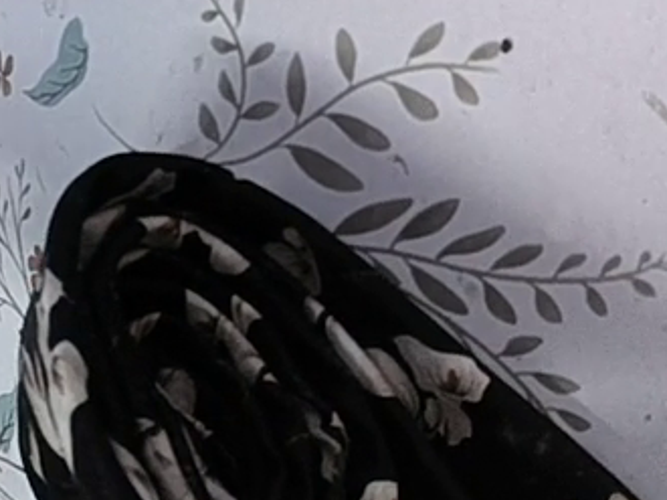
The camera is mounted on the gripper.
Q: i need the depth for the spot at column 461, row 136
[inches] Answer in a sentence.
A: The range from the camera to the spot at column 461, row 136 is 3.3 inches.
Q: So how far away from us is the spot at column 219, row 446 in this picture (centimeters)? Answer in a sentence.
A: The z-distance from the camera to the spot at column 219, row 446 is 8.1 centimeters.
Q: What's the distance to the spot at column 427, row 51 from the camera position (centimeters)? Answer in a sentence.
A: Along the camera's viewing axis, the spot at column 427, row 51 is 8.4 centimeters out.
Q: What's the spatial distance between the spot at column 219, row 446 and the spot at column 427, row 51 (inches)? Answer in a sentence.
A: The spot at column 219, row 446 and the spot at column 427, row 51 are 2.2 inches apart.
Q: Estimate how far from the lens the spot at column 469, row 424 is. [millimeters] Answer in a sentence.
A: The depth of the spot at column 469, row 424 is 81 millimeters.
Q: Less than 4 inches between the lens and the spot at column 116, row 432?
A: yes
